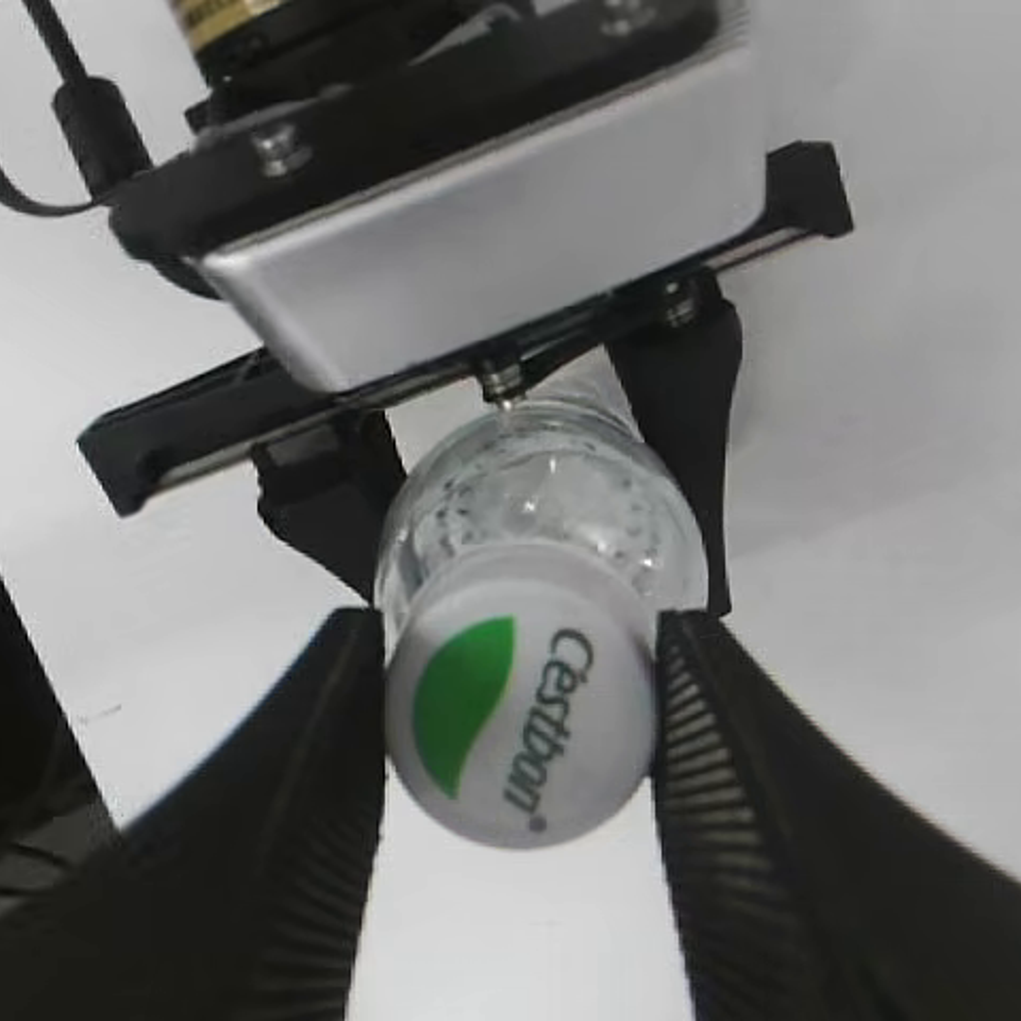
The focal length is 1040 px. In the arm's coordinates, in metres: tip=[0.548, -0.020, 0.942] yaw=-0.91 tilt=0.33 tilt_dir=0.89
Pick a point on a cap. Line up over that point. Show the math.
Cap: pixel (520, 730)
Spot straight below the gripper: (525, 690)
Error right in the image ≈ 0.001 m
Error up in the image ≈ 0.001 m
Image right, in the arm's axes = (cos(yaw), sin(yaw)) = (cos(-0.91), sin(-0.91)) = (0.614, -0.790)
Image up, in the arm's axes = (-sin(yaw), cos(yaw)) = (0.790, 0.614)
Move = error right × image right + error up × image up = 0.001 × (0.614, -0.790) + 0.001 × (0.790, 0.614) = (0.001, 0.000) m
Goal = tip + move = (0.548, -0.020) + (0.001, 0.000) = (0.549, -0.020) m
Distance to move = √(0.001² + 0.000²) = 0.001 m
Lined up already (within 0.02 m)? 0.001 < 0.02, so yes
